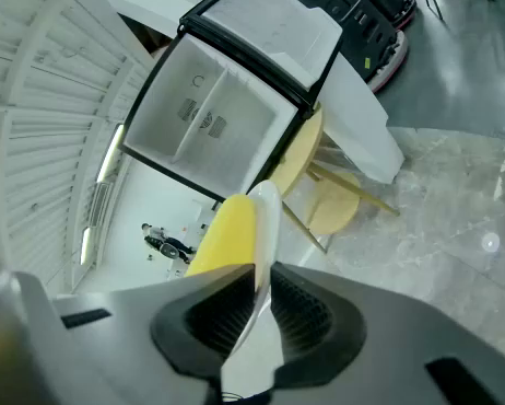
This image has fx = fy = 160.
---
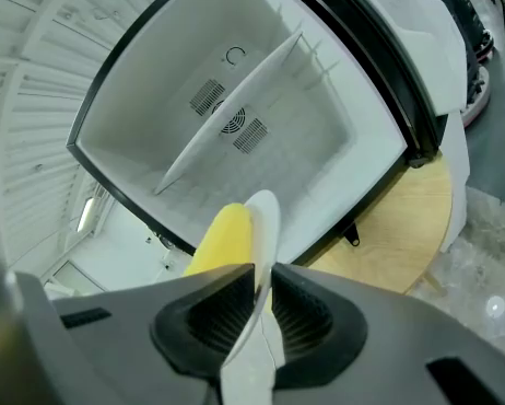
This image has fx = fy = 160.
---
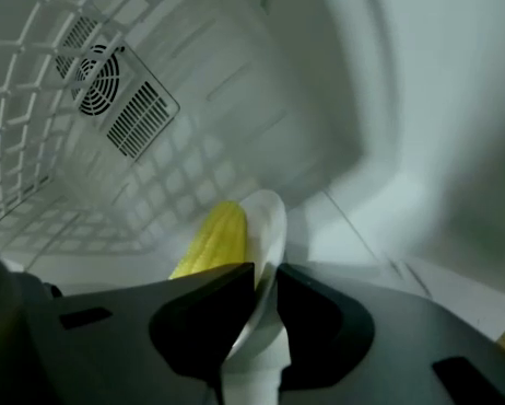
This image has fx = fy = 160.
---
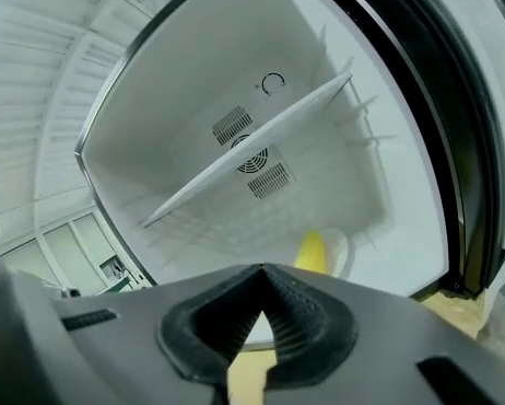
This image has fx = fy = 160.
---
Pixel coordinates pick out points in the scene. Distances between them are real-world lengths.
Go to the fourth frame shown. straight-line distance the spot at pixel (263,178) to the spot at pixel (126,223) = 26.8 centimetres.
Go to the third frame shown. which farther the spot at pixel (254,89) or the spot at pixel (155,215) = The spot at pixel (155,215).
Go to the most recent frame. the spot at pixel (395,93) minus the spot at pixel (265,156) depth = -24.0 centimetres.
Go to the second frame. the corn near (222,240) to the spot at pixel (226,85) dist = 36.9 centimetres.
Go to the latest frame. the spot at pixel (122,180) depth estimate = 25.3 centimetres.
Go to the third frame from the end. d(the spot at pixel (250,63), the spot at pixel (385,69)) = 30.0 centimetres.
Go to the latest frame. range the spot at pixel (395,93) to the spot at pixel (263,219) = 33.6 centimetres.
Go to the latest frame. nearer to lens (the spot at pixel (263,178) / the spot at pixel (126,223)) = The spot at pixel (126,223).
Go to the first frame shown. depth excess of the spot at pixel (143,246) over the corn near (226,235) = 368.2 centimetres.
